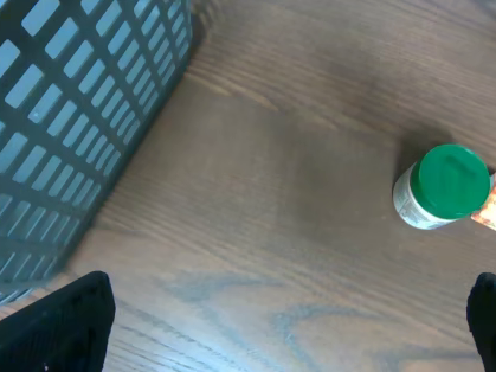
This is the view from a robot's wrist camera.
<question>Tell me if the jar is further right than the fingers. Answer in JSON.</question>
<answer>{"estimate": true}</answer>
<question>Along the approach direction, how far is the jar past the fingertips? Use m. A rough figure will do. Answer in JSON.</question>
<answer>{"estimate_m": 0.22}</answer>
